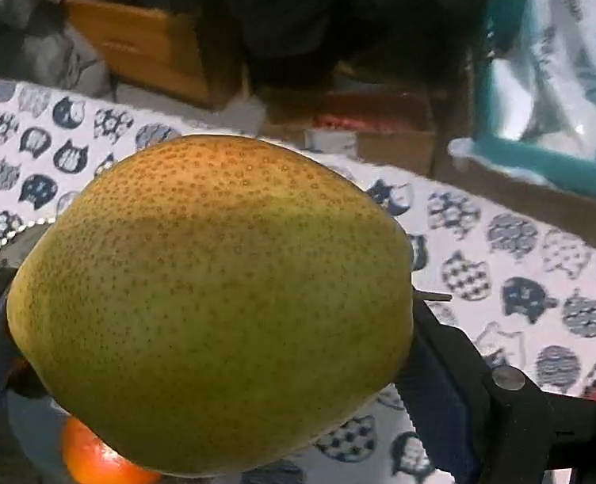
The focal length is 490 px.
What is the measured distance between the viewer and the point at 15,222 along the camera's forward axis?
39.0 cm

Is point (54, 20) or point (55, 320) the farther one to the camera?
point (54, 20)

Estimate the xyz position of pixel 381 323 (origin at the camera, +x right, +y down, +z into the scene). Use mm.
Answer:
(15, 15, 85)

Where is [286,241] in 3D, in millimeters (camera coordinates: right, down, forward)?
(-2, 0, 77)

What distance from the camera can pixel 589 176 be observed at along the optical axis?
432mm

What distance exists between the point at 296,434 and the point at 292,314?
25 millimetres

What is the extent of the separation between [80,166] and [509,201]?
0.44 meters

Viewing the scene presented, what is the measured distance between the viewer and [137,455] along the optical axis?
83 mm

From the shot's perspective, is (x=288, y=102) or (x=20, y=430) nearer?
(x=20, y=430)

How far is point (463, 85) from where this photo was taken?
1.858 feet

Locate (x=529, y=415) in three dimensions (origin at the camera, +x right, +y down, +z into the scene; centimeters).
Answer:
(3.9, 3.0, 7.1)

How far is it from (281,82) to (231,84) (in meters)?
0.12

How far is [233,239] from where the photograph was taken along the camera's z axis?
7.5 centimetres

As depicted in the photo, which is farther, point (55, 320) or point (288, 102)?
point (288, 102)

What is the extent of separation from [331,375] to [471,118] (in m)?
0.48

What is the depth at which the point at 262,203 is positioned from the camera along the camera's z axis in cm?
7.9

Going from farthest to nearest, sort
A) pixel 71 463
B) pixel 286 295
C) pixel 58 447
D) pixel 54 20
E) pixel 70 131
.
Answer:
pixel 54 20
pixel 70 131
pixel 58 447
pixel 71 463
pixel 286 295

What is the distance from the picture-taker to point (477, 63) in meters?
0.51

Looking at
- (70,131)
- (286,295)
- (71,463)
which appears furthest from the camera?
(70,131)

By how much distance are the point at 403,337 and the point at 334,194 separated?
31mm

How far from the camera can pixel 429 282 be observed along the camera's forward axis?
333 millimetres

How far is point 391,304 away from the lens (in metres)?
0.09
